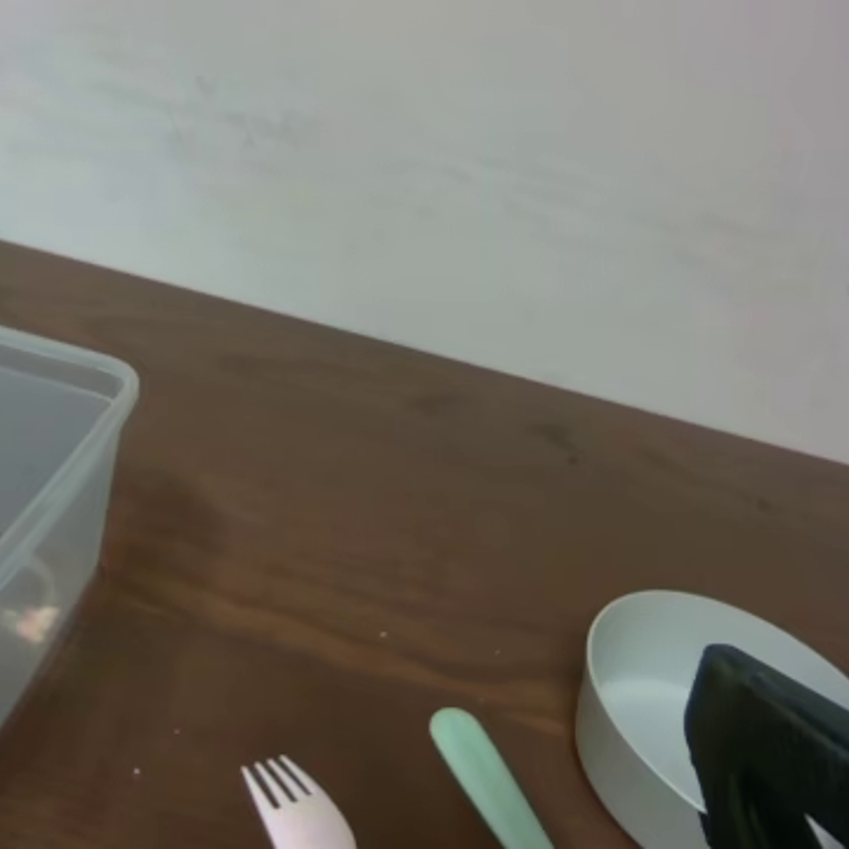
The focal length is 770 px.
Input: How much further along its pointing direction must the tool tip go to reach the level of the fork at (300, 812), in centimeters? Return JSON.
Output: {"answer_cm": 10.6}
